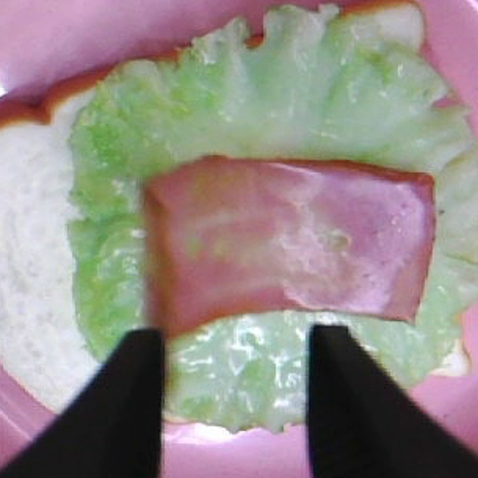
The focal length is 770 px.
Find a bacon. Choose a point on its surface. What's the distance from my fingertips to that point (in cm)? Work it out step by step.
Where the fingertips would meet: at (229, 382), depth ≈ 12.1 cm
Bacon: at (249, 235), depth ≈ 19.4 cm
Forward = object depth − fingertip depth = 19.4 − 12.1 = 7.3 cm
Right of the fingertips ≈ 0.5 cm
Down from the fingertips ≈ -1.7 cm
Total distance = √(forward² + right² + down²) = √(7.3² + 0.5² + (-1.7)²) = 7.5 cm
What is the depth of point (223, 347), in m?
0.210
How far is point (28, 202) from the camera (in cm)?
20.0
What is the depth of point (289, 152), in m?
0.195
